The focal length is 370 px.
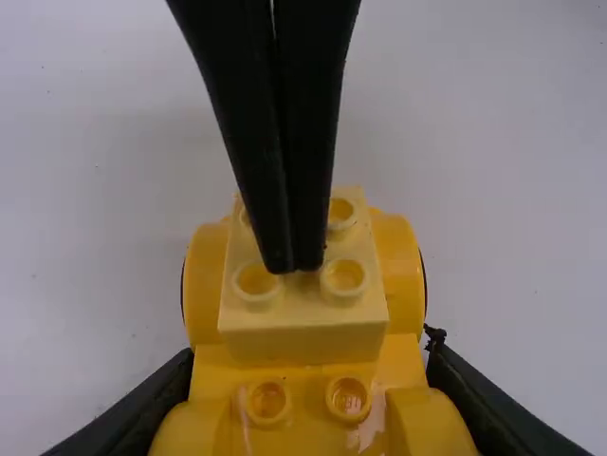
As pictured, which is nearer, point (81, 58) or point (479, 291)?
point (479, 291)

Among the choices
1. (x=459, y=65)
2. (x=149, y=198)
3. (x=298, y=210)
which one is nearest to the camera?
(x=298, y=210)

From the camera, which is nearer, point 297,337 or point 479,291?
point 297,337

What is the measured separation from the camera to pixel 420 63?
0.625 feet

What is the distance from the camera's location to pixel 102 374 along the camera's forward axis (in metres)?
0.101

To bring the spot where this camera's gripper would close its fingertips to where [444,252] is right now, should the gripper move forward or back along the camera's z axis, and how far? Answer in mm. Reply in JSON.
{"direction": "forward", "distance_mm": 28}

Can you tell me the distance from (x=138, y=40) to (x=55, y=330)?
0.172 metres

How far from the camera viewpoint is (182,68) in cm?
19.1

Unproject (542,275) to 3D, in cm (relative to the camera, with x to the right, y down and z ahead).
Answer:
(7.4, 1.4, 11.7)

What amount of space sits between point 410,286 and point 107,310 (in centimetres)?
9.0

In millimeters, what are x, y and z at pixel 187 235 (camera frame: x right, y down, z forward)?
(-43, 1, 128)

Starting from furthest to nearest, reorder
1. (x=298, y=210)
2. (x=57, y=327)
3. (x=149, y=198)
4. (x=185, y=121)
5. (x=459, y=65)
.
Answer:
1. (x=459, y=65)
2. (x=185, y=121)
3. (x=149, y=198)
4. (x=57, y=327)
5. (x=298, y=210)

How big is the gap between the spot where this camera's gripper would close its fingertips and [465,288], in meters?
0.054

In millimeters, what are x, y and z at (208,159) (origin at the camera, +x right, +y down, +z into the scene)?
(-42, -29, 151)

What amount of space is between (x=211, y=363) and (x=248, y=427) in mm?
15

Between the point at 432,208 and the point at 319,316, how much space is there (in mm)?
83

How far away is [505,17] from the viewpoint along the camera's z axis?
21.9cm

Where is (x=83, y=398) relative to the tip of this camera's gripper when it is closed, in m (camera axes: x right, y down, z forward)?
(-0.061, 0.010, 0.003)

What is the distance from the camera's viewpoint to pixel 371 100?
172 mm

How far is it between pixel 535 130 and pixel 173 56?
0.183 m

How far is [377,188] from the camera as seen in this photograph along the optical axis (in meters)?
0.140

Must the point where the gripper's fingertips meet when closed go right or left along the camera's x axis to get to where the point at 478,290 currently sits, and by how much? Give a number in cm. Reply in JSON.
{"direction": "right", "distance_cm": 5.1}

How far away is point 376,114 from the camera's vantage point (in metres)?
0.166

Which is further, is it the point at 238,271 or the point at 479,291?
the point at 479,291

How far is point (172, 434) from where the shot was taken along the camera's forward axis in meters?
0.061

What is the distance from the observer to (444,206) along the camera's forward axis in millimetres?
134

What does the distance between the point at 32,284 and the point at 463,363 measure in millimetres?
129
